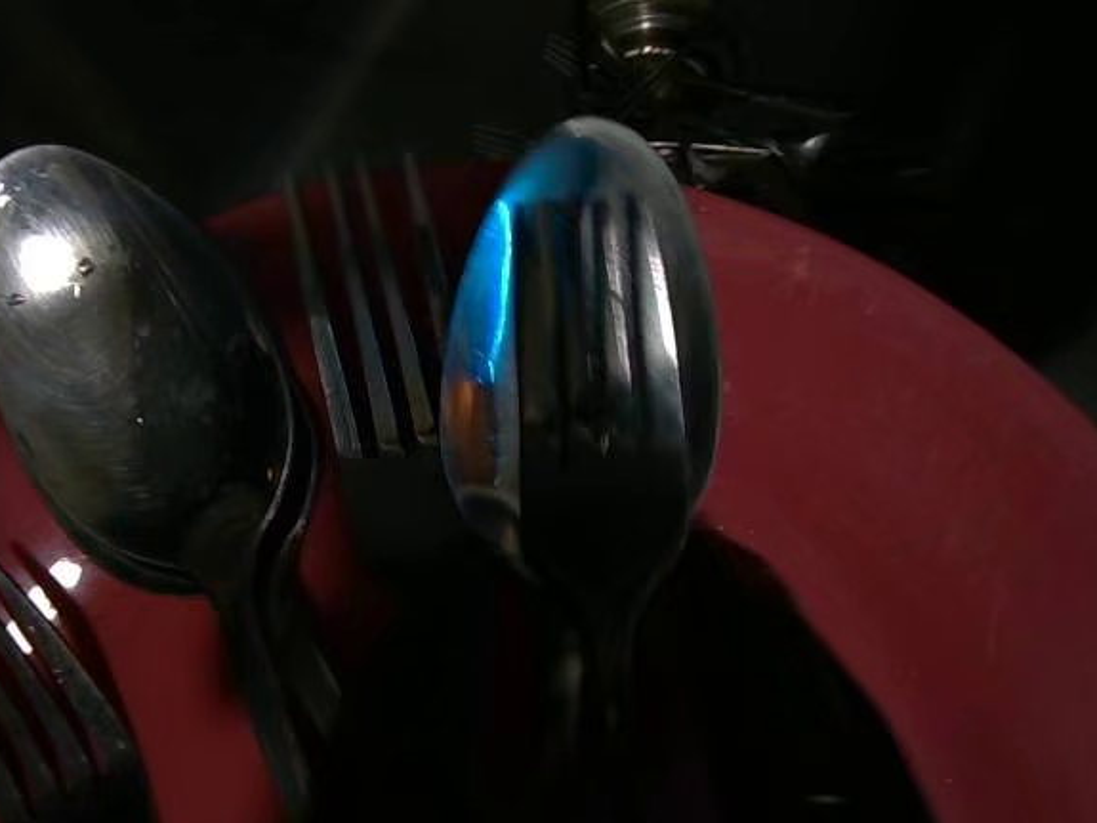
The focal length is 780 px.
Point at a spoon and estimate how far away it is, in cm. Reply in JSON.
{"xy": [136, 373], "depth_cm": 10.0}
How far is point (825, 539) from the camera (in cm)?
11.3
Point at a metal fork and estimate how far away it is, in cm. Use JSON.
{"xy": [382, 430], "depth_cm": 10.3}
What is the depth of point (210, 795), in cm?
10.1
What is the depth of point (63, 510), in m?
0.10
